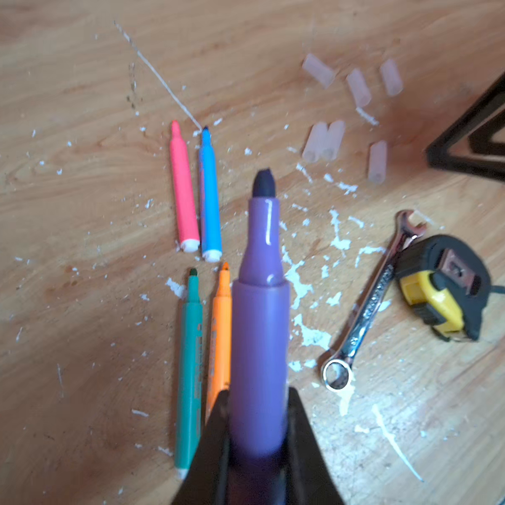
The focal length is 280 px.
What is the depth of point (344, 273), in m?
0.239
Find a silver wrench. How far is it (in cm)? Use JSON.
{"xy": [369, 303], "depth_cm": 22.3}
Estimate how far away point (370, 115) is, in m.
0.305
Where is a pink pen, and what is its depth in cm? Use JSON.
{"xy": [183, 187], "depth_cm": 23.8}
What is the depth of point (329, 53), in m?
0.333
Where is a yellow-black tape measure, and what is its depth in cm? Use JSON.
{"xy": [439, 288], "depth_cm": 20.3}
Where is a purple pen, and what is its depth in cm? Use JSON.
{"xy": [258, 306], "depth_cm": 6.8}
